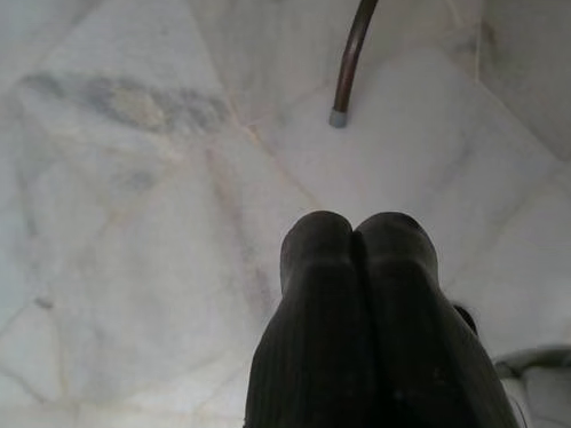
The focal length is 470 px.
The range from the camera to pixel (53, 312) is 65.7 cm.
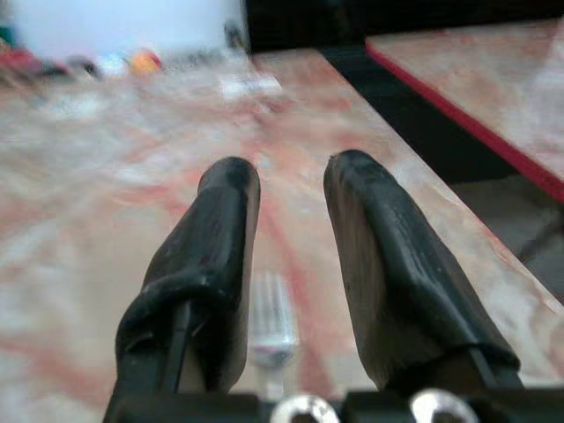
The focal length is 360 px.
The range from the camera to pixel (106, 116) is 56.4 cm.
